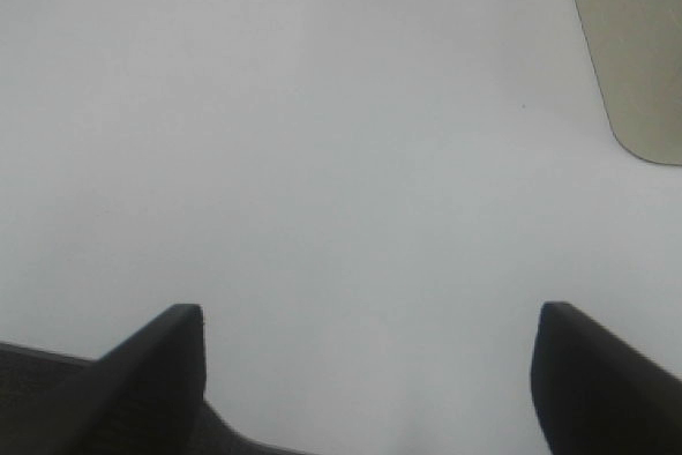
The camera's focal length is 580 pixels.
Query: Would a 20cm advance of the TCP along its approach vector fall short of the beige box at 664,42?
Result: yep
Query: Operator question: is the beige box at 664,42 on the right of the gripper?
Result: yep
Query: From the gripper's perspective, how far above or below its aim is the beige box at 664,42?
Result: 3.0cm up
